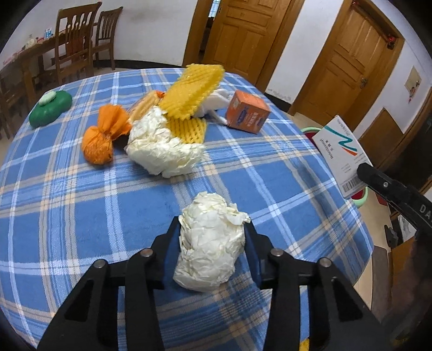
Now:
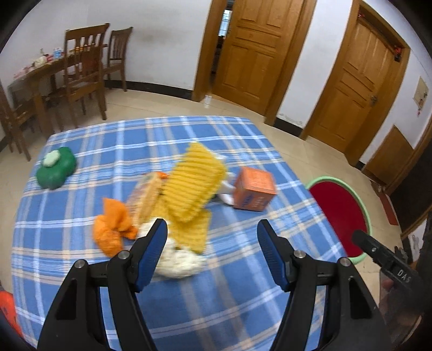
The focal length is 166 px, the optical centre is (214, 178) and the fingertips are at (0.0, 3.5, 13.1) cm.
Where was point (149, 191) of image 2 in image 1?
[146, 100]
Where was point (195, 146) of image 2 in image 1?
[192, 65]
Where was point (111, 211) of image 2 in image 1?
[105, 113]
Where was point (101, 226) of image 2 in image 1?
[91, 134]
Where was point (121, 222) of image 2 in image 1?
[115, 123]
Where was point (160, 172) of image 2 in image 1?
[156, 92]
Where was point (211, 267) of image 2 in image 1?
[208, 174]
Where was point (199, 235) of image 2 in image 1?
[195, 138]
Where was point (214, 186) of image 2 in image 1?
[212, 85]
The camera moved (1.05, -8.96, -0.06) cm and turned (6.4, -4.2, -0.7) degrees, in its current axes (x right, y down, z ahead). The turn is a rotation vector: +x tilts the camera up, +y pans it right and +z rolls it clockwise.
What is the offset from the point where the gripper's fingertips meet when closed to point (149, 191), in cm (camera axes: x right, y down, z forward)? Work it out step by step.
Match in image 1: (146, 100)
Lens distortion: too large to triangulate
Estimated depth ≈ 18.9 cm
Right of the camera ≈ -7.8 cm
Down from the camera ≈ 1.6 cm
From the fingertips = (right, down, depth) - fingertips = (-7.8, 1.6, 18.9) - (0.0, 3.5, 13.1) = (-7.8, -1.9, 5.8) cm
Would the fingertips close on that exact spot? no
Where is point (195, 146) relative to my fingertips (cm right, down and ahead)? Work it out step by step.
Match in image 1: (192, 65)
Lens distortion: too large to triangulate
Estimated depth ≈ 20.2 cm
Right of the camera = (x - centre x) * depth / focal length = (195 - 214) * 20.2 / 166 = -2.3 cm
Down from the camera = (y - centre y) * depth / focal length = (146 - 178) * 20.2 / 166 = -3.9 cm
From the fingertips = (right, down, depth) - fingertips = (-2.3, -3.9, 20.2) - (0.0, 3.5, 13.1) = (-2.3, -7.4, 7.1) cm
Would the fingertips close on that exact spot? no
